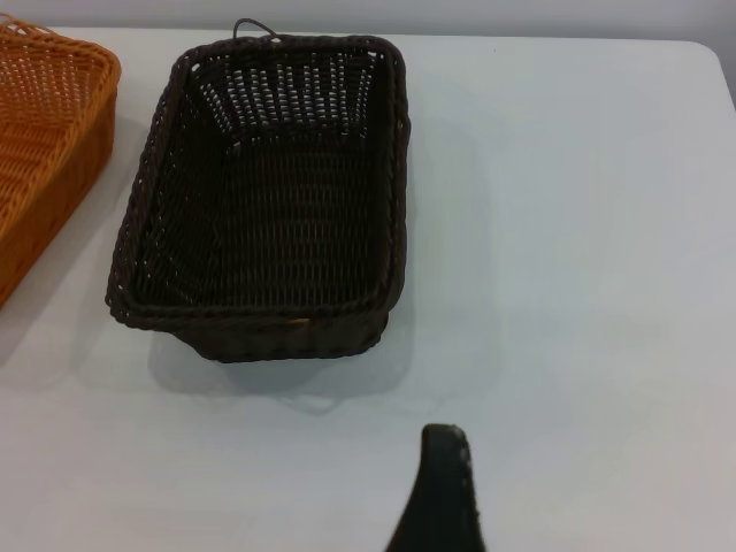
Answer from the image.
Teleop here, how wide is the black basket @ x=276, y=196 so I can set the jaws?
That'd be about 199 mm.

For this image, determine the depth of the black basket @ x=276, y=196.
It's roughly 612 mm from the lens.

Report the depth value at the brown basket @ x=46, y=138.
Looks like 670 mm.

